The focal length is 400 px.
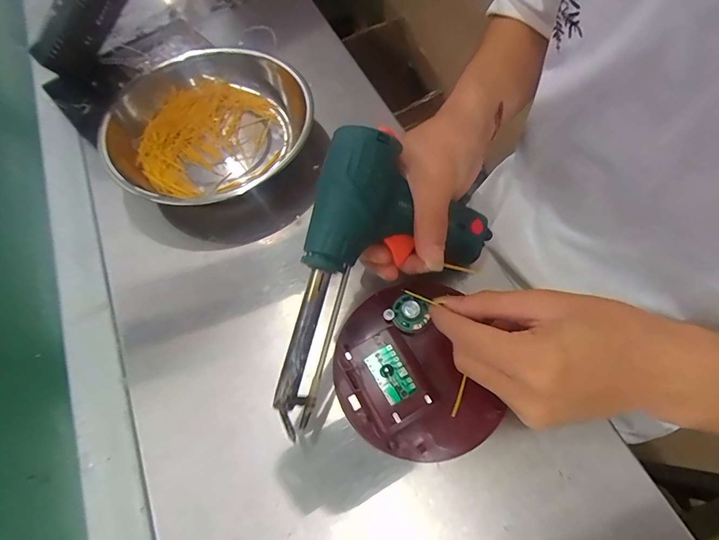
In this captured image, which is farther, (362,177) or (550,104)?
(550,104)

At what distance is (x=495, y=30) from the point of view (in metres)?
0.366

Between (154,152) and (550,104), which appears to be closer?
(550,104)

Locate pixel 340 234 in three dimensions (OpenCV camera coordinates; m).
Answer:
(-0.011, -0.021, 0.234)

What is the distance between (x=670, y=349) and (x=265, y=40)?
516mm

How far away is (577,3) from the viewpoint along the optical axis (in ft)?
0.848

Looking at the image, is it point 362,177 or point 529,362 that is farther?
point 362,177

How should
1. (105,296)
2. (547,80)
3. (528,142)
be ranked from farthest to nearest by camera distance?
(528,142) → (105,296) → (547,80)

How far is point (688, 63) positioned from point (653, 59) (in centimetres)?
1.9

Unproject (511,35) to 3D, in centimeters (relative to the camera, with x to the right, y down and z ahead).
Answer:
(13.4, -20.6, 35.4)

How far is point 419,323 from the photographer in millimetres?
296

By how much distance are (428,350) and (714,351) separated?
173 mm

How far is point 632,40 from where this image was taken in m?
0.224

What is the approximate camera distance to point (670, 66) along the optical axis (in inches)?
8.33

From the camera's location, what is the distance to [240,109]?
425mm

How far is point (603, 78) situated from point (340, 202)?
0.182 m

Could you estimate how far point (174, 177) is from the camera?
38.4cm

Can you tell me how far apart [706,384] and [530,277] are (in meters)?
0.207

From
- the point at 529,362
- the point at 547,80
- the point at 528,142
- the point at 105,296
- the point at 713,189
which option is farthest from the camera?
the point at 528,142

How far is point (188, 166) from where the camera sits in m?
0.392

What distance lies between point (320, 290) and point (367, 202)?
0.197 ft

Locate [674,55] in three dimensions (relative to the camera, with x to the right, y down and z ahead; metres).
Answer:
(0.162, -0.110, 0.207)

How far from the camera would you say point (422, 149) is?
0.894 ft
